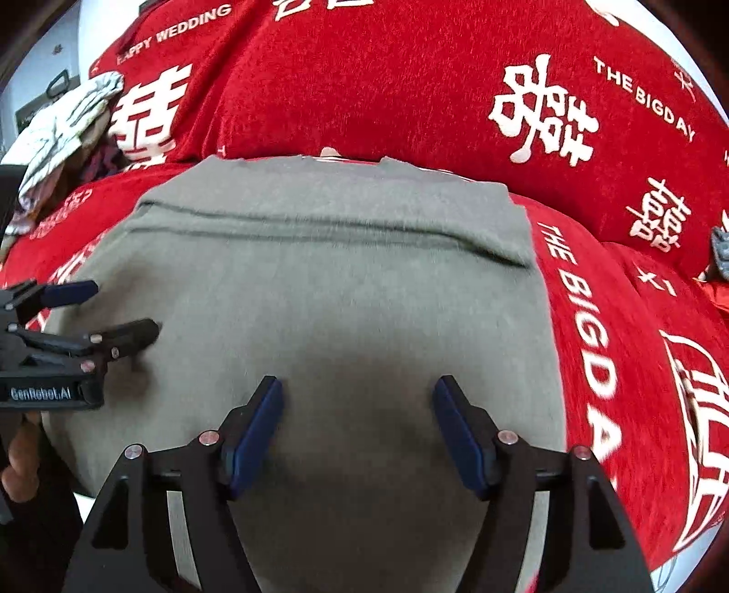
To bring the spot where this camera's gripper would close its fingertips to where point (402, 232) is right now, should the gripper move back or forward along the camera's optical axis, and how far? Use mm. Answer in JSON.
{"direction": "forward", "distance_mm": 52}

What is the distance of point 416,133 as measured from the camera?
1.155 feet

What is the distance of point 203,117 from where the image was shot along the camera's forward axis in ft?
1.348

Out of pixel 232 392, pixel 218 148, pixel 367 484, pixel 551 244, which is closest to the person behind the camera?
pixel 367 484

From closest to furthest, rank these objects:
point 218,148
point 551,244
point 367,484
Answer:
point 367,484 → point 551,244 → point 218,148

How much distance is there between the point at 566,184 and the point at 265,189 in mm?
437

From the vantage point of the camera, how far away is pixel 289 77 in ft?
1.083

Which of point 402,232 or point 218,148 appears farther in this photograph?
point 218,148

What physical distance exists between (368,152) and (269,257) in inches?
12.74

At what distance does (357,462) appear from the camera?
0.096m

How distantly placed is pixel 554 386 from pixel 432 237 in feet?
0.399

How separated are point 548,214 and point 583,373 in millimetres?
299

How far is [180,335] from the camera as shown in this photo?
134 mm

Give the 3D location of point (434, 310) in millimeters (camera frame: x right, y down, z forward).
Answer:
(42, -1, 147)

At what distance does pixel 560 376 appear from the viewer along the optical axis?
123 millimetres

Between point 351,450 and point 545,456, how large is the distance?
0.071 m

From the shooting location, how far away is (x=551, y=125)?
270 mm

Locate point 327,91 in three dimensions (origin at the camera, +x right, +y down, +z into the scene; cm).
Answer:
(-4.6, -34.1, 33.4)

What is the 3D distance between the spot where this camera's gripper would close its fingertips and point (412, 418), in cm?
3.1

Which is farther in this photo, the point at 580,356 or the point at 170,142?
the point at 170,142

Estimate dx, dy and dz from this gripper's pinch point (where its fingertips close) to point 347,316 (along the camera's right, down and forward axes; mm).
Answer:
(-6, -34, 15)

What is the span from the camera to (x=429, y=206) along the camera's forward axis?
20.2 centimetres

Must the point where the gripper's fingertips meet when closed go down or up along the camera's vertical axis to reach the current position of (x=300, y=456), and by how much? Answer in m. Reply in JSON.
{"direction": "down", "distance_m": 0.020}

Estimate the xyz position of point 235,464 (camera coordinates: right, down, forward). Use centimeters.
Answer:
(-3.4, 4.3, 6.5)

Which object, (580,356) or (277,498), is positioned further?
(580,356)

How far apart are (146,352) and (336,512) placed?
5.10 inches

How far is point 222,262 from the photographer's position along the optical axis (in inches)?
6.78
